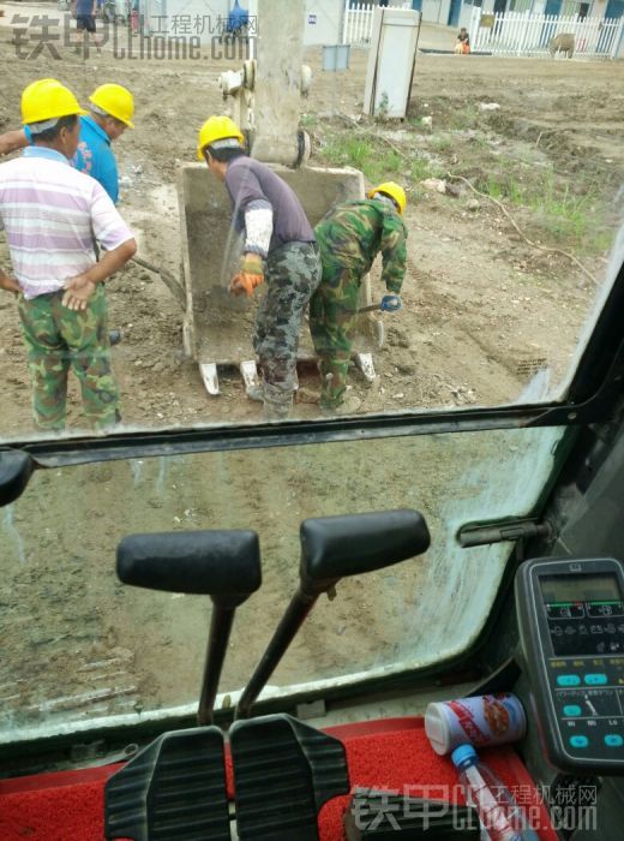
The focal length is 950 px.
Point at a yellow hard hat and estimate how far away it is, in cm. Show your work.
Pixel: (48, 101)
Endpoints: (22, 102), (77, 100)
Apparent size = sqrt((77 - 22)^2 + (102 - 100)^2) = 55 px
Actual size: about 23.4 cm
Distance from the camera = focal length * actual size / apparent size = 950 * 23.4 / 55 = 404.2 cm
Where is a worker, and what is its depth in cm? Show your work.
Pixel: (267, 258)
Endpoints: (228, 117), (288, 412)
Apparent size = sqrt((288 - 228)^2 + (412 - 117)^2) = 301 px
Actual size: about 153.9 cm
Distance from the camera = focal length * actual size / apparent size = 950 * 153.9 / 301 = 485.7 cm
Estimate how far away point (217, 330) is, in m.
4.703
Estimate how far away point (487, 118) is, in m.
3.511
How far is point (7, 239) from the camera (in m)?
3.868
